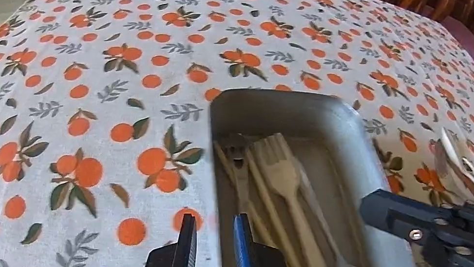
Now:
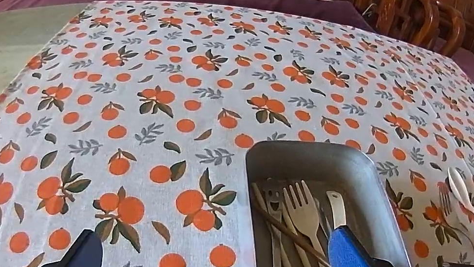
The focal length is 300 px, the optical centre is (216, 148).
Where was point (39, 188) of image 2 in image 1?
out of view
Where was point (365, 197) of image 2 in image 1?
[350, 155]
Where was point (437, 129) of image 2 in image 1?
[427, 89]
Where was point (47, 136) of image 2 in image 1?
[8, 102]
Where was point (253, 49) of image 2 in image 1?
[229, 5]
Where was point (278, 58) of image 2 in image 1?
[255, 14]
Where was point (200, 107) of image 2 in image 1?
[168, 62]
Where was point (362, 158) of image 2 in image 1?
[345, 110]
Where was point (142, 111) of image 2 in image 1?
[106, 68]
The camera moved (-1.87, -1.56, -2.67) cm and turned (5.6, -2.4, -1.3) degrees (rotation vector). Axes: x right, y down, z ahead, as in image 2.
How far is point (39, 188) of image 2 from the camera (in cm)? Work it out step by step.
In image 1: out of view, so can't triangulate
Depth by eye ≈ 25.8 cm
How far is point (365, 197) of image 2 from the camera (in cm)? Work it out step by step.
In image 1: (350, 155)
Lens distortion: too large to triangulate
Depth by eye ≈ 25.5 cm
